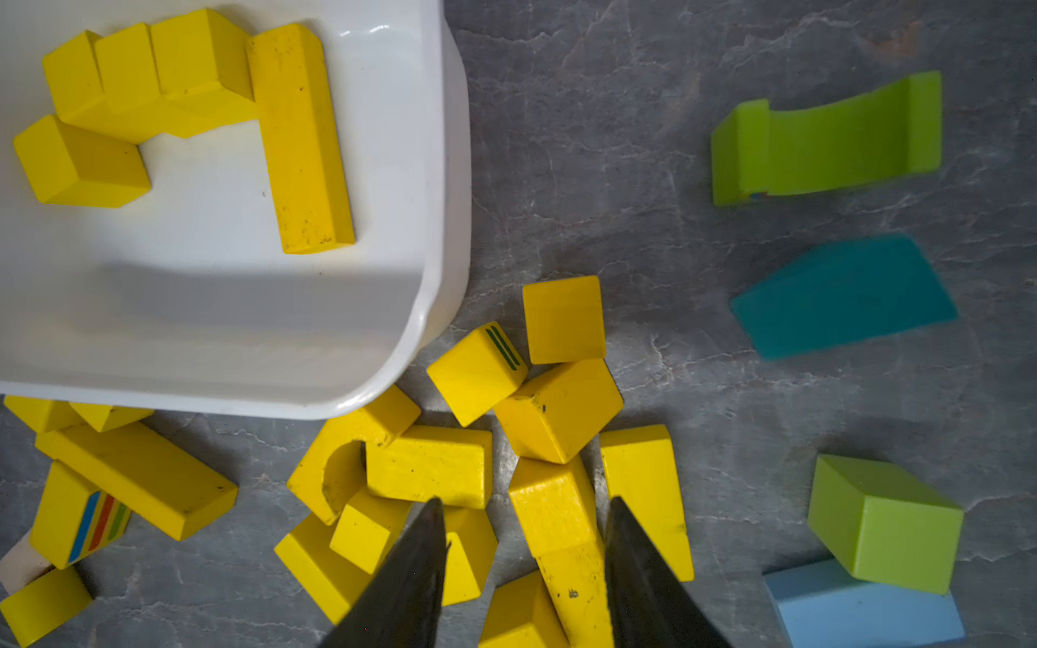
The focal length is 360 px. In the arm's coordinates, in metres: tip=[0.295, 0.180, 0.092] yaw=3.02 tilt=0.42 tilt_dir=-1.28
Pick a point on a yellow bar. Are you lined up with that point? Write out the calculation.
Yellow bar: at (560, 505)
Where the gripper would land: (545, 439)
Error right in the picture ≈ 0.006 m
Error up in the picture ≈ -0.026 m
Picture right, in the arm's axes = (cos(yaw), sin(yaw)) = (cos(3.02), sin(3.02)) = (-0.993, 0.121)
Picture up, in the arm's axes = (-sin(yaw), cos(yaw)) = (-0.121, -0.993)
Move = error right × picture right + error up × picture up = 0.006 × (-0.993, 0.121) + (-0.026) × (-0.121, -0.993) = (-0.003, 0.027) m
New position = tip + move = (0.295, 0.180) + (-0.003, 0.027) = (0.292, 0.207) m
Length of the move = √((-0.003)² + 0.027²) = 0.027 m
Lined up (within 0.02 m)? 0.027 ≥ 0.02, so no
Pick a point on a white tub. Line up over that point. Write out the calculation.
White tub: at (449, 141)
Where the gripper would land: (545, 439)
Error right in the picture ≈ -0.026 m
Error up in the picture ≈ 0.097 m
Picture right, in the arm's axes = (cos(yaw), sin(yaw)) = (cos(3.02), sin(3.02)) = (-0.993, 0.121)
Picture up, in the arm's axes = (-sin(yaw), cos(yaw)) = (-0.121, -0.993)
Move = error right × picture right + error up × picture up = -0.026 × (-0.993, 0.121) + 0.097 × (-0.121, -0.993) = (0.014, -0.099) m
New position = tip + move = (0.295, 0.180) + (0.014, -0.099) = (0.309, 0.081) m
Length of the move = √(0.014² + (-0.099)²) = 0.100 m
Lined up before the move (within 0.02 m)? 0.100 ≥ 0.02, so no
